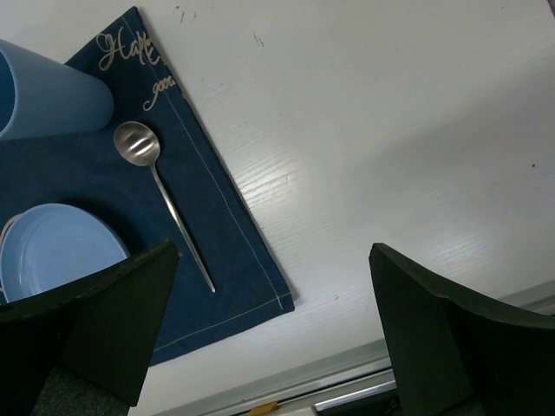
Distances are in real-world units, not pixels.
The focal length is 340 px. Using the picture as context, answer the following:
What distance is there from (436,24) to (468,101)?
0.245ft

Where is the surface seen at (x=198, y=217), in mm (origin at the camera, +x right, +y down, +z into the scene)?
(-98, 14, 383)

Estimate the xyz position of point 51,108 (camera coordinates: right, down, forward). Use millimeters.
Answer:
(-204, -85, 294)

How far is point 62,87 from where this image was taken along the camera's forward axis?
30.5 centimetres

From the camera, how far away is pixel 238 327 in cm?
39.5

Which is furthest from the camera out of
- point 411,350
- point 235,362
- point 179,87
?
point 235,362

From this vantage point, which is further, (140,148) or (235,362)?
(235,362)

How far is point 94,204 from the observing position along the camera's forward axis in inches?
16.13

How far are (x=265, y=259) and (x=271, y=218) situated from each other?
0.045 m

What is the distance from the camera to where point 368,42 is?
1.036 feet

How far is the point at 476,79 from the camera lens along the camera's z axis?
0.302m

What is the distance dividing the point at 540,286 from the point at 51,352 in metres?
0.385

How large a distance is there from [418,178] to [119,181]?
13.00 inches

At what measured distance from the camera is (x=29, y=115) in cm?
27.5

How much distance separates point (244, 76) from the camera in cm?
34.7

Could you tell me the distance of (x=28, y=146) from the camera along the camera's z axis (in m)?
0.415

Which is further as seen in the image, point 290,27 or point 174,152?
point 174,152

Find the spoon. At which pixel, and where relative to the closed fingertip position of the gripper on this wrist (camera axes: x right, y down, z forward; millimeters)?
[139,143], offset (-153, -87, 219)
